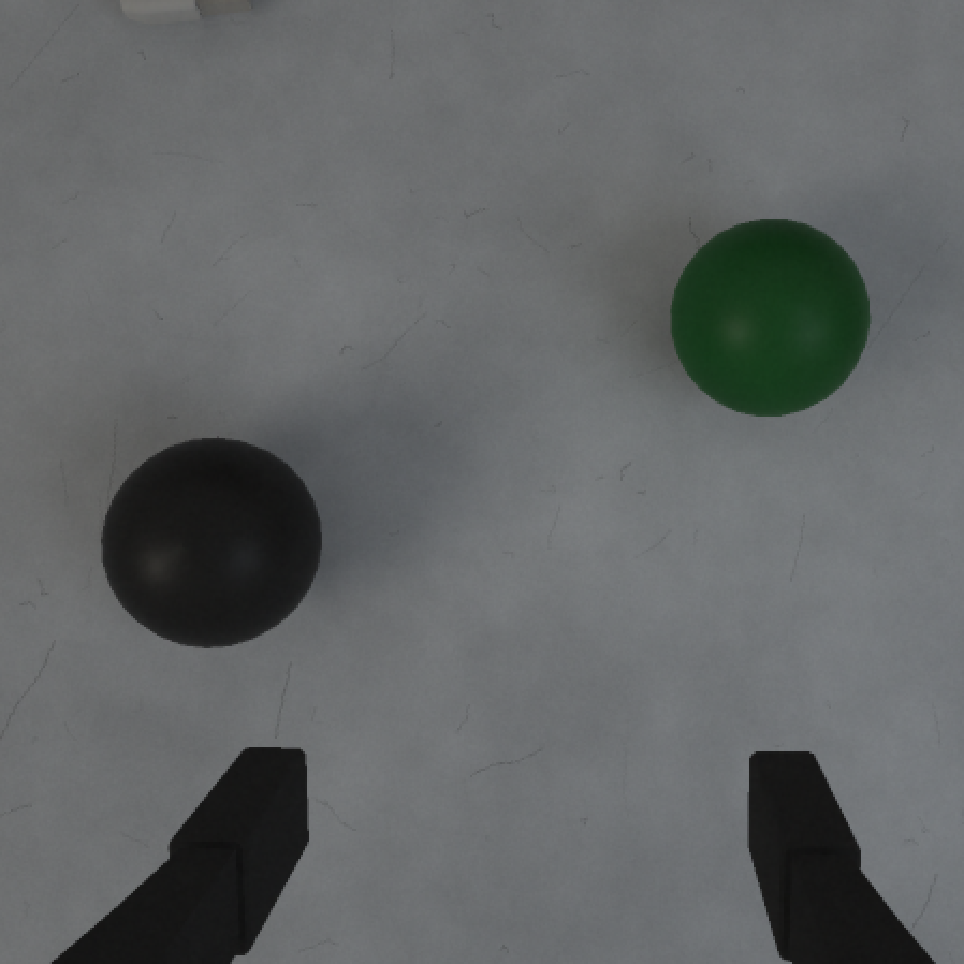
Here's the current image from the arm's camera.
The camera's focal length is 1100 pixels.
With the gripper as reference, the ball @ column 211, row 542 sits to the left.
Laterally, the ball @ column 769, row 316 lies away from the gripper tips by 2.2 in to the right.
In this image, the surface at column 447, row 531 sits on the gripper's left.
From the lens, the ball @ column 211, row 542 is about 10.7 in away.
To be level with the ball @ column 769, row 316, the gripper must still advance 5.6 in.
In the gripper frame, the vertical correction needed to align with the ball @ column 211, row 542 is 0.5 in up.
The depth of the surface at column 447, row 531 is 13.1 in.
